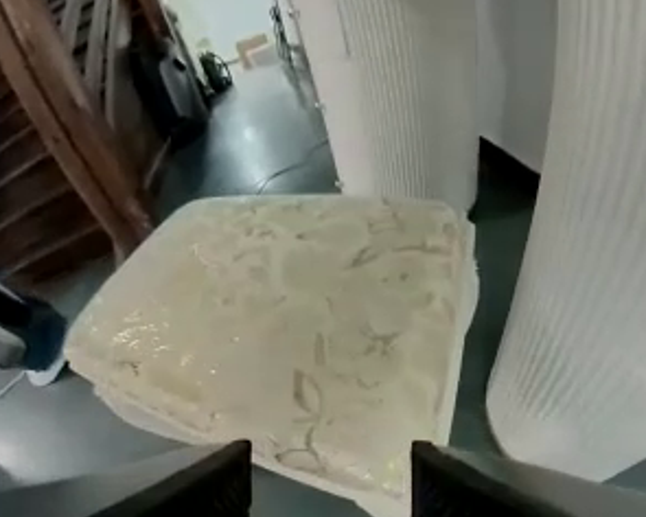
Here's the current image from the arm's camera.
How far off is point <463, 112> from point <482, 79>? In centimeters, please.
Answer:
Roughly 32.6cm
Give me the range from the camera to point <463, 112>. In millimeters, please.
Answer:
Roughly 664mm
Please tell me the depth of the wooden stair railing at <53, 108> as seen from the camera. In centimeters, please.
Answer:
Roughly 73.9cm
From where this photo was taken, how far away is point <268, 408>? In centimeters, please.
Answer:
Roughly 19.2cm
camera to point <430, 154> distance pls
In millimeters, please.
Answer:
Roughly 702mm
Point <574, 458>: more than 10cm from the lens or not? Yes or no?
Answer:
Yes
